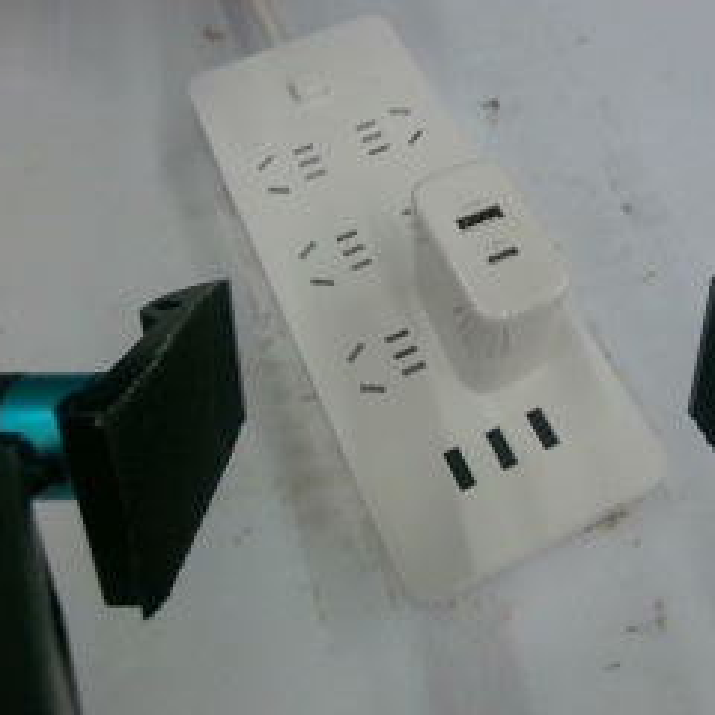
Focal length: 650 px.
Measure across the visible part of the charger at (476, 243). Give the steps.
Physical span: about 6.2 cm
Endpoints: (447, 169), (528, 371)
Apparent span = sqrt((528 - 447)^2 + (371 - 169)^2) = 218 px
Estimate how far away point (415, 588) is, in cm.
17.6
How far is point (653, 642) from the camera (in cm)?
19.5
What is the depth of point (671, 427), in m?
0.223
